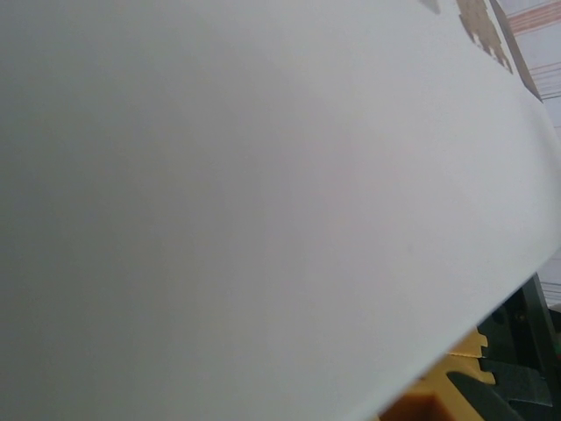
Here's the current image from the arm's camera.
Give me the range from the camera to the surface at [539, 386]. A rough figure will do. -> 96 mm
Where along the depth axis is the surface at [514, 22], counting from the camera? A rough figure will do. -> 518 mm
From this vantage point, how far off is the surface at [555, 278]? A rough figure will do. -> 516 mm
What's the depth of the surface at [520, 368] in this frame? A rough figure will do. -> 92 mm
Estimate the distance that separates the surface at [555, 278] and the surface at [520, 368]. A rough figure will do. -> 557 mm
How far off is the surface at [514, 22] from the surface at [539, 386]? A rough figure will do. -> 610 mm
